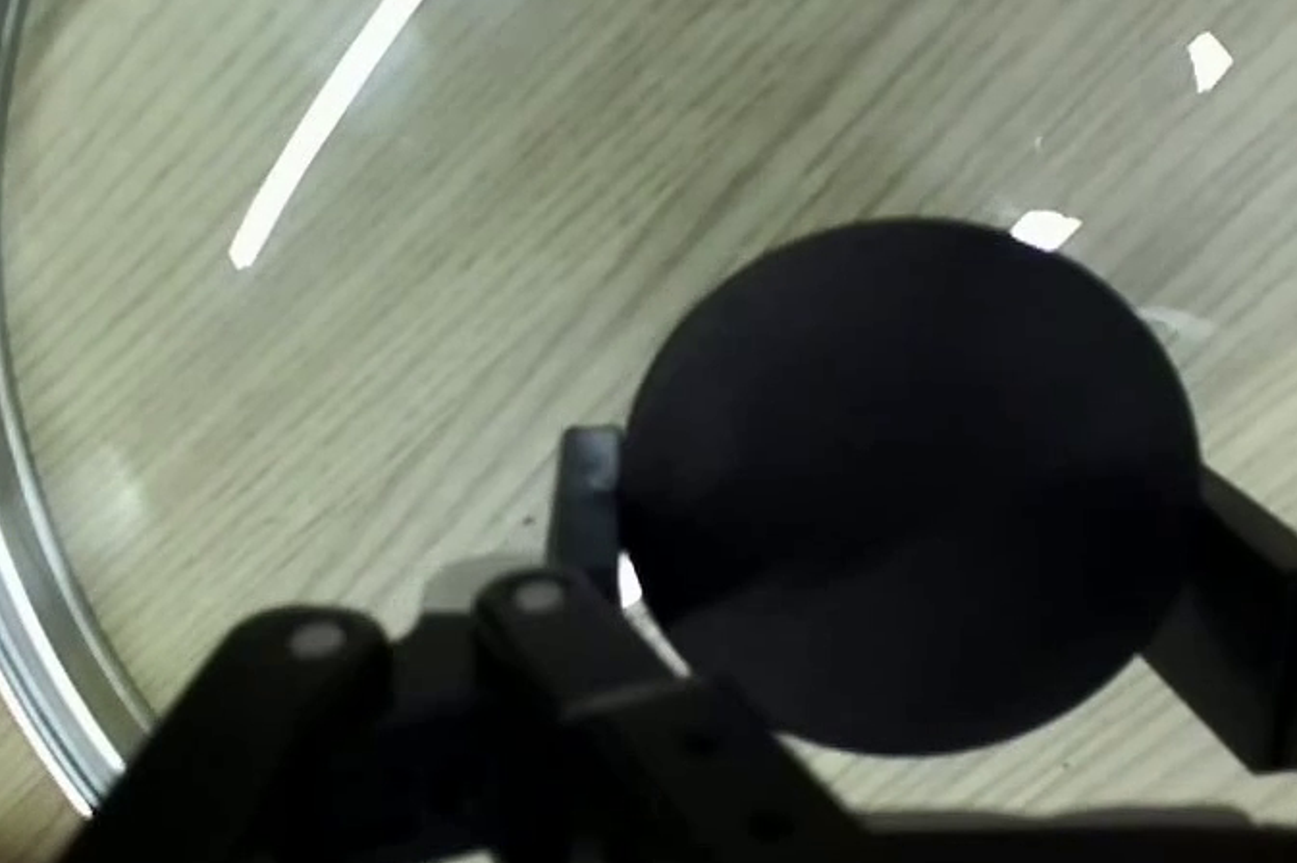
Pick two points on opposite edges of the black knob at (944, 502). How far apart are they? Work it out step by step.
Physical size: about 5.7 cm
Endpoints: (643, 382), (1174, 594)
Apparent size = sqrt((1174 - 643)^2 + (594 - 382)^2) = 572 px
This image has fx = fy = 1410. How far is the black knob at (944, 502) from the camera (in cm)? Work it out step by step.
Distance = focal length * physical size / apparent size = 1410 * 5.7 / 572 = 14.1 cm
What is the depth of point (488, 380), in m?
0.213
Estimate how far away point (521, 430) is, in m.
0.215
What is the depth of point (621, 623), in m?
0.116
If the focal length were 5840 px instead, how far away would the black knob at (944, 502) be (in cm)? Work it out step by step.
Distance = focal length * physical size / apparent size = 5840 * 5.7 / 572 = 58.2 cm
